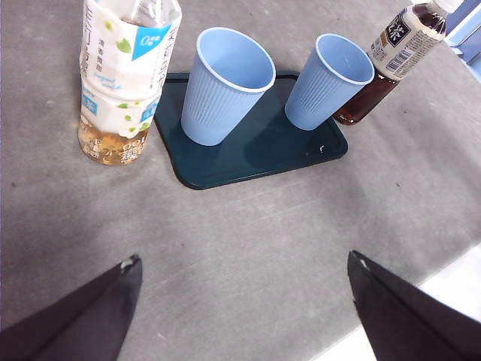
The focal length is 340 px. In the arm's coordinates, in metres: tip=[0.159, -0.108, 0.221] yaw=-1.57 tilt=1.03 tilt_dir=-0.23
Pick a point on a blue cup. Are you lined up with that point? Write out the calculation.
Blue cup: pixel (323, 94)
Spot straight below the gripper: (159, 358)
Error right in the picture ≈ 0.145 m
Error up in the picture ≈ 0.284 m
Picture right, in the arm's axes = (cos(yaw), sin(yaw)) = (cos(-1.57), sin(-1.57)) = (0.001, -1.000)
Picture up, in the arm's axes = (-sin(yaw), cos(yaw)) = (1.000, 0.001)
Move = error right × picture right + error up × picture up = 0.145 × (0.001, -1.000) + 0.284 × (1.000, 0.001) = (0.284, -0.145) m
New position = tip + move = (0.159, -0.108) + (0.284, -0.145) = (0.443, -0.253) m
Distance to move = √(0.284² + (-0.145)²) = 0.319 m
Lined up (within 0.02 m)? 0.319 ≥ 0.02, so no
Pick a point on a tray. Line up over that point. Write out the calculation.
Tray: pixel (264, 146)
Spot straight below the gripper: (159, 358)
Error right in the picture ≈ 0.095 m
Error up in the picture ≈ 0.245 m
Picture right, in the arm's axes = (cos(yaw), sin(yaw)) = (cos(-1.57), sin(-1.57)) = (0.001, -1.000)
Picture up, in the arm's axes = (-sin(yaw), cos(yaw)) = (1.000, 0.001)
Move = error right × picture right + error up × picture up = 0.095 × (0.001, -1.000) + 0.245 × (1.000, 0.001) = (0.245, -0.095) m
New position = tip + move = (0.159, -0.108) + (0.245, -0.095) = (0.404, -0.203) m
Distance to move = √(0.245² + (-0.095)²) = 0.263 m
Already lined up (within 0.02 m)? 0.263 ≥ 0.02, so no
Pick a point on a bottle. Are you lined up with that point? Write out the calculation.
Bottle: pixel (416, 29)
Spot straight below the gripper: (159, 358)
Error right in the picture ≈ 0.223 m
Error up in the picture ≈ 0.330 m
Picture right, in the arm's axes = (cos(yaw), sin(yaw)) = (cos(-1.57), sin(-1.57)) = (0.001, -1.000)
Picture up, in the arm's axes = (-sin(yaw), cos(yaw)) = (1.000, 0.001)
Move = error right × picture right + error up × picture up = 0.223 × (0.001, -1.000) + 0.330 × (1.000, 0.001) = (0.330, -0.223) m
New position = tip + move = (0.159, -0.108) + (0.330, -0.223) = (0.489, -0.331) m
Distance to move = √(0.330² + (-0.223)²) = 0.398 m
Lined up (within 0.02 m)? 0.398 ≥ 0.02, so no
